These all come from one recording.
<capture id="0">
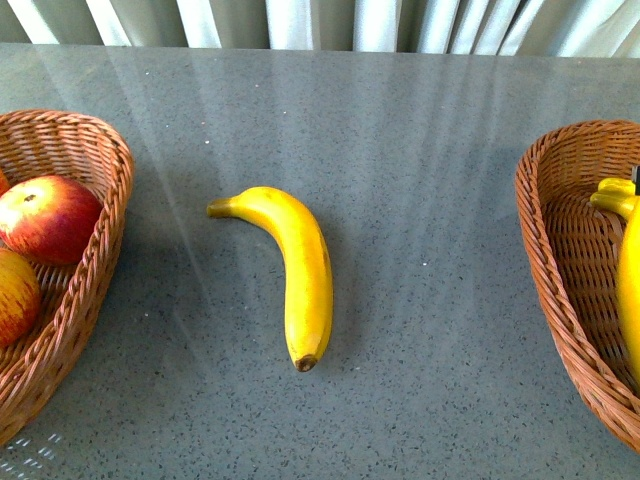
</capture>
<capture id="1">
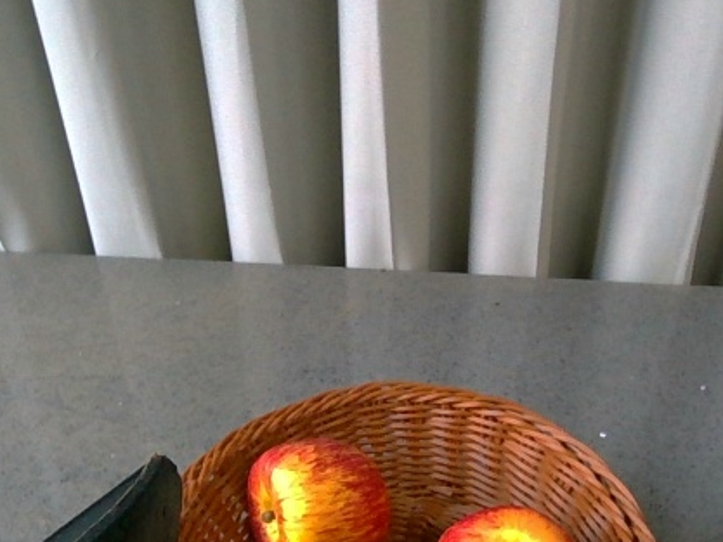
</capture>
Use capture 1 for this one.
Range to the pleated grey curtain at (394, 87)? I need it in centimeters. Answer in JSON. {"result_cm": 59.6}
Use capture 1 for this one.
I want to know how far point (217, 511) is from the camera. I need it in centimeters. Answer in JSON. {"result_cm": 34.0}
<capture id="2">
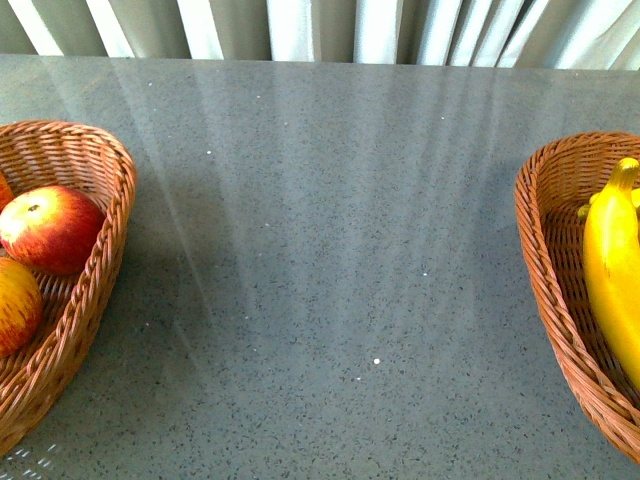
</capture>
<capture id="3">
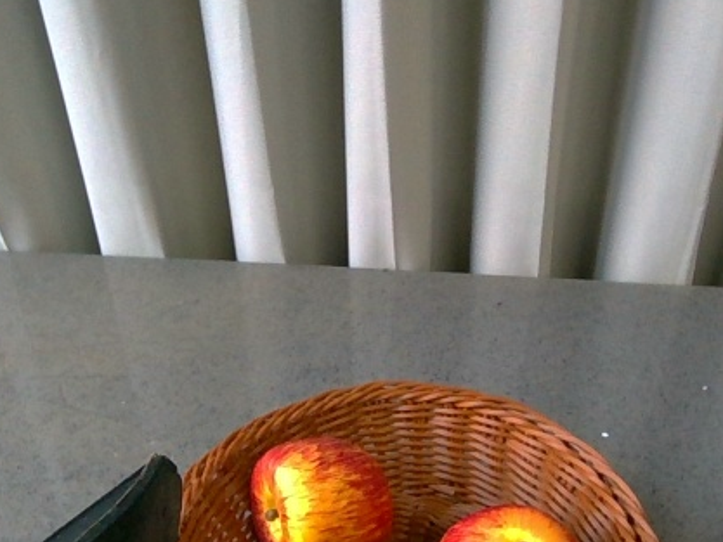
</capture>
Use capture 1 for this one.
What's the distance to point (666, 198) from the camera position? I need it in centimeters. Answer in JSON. {"result_cm": 61.9}
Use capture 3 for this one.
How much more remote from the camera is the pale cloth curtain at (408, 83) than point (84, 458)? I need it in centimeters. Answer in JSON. {"result_cm": 14.0}
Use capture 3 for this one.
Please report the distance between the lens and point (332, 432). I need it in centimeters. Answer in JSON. {"result_cm": 38.5}
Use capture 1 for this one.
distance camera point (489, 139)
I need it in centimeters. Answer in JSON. {"result_cm": 62.5}
